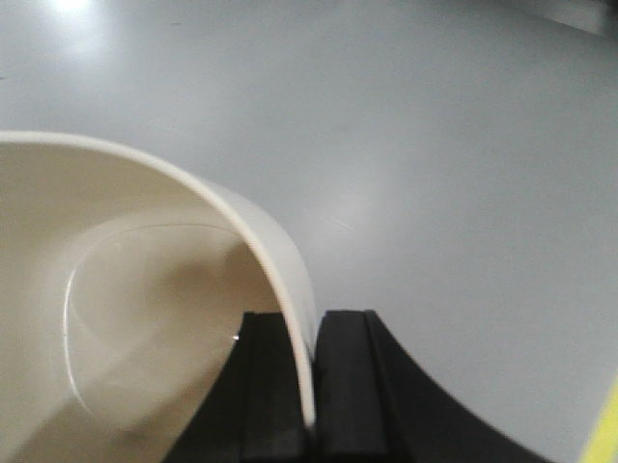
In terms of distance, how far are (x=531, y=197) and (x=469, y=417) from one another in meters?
1.48

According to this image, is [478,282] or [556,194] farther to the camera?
[556,194]

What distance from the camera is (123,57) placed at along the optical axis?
1992 millimetres

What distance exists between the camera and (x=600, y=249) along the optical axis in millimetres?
1288

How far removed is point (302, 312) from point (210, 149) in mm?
1548

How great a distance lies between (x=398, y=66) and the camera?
189.8cm

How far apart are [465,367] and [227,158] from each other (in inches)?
37.26

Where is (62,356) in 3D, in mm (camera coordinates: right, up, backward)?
(-85, -48, -165)

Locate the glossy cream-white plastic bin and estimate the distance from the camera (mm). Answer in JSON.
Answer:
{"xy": [126, 319], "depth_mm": 172}

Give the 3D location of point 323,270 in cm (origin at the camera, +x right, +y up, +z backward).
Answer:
(3.6, -14.4, -126.2)

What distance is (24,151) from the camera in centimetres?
12.5

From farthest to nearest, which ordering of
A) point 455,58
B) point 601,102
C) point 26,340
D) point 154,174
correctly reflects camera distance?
point 455,58 > point 601,102 > point 26,340 > point 154,174

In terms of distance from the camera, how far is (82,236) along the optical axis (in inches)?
6.41

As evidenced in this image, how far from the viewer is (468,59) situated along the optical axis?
191.3 cm

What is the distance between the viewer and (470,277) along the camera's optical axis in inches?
48.74

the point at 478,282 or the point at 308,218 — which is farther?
the point at 308,218

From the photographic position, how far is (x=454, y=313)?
117.0cm

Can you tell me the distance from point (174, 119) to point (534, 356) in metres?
1.34
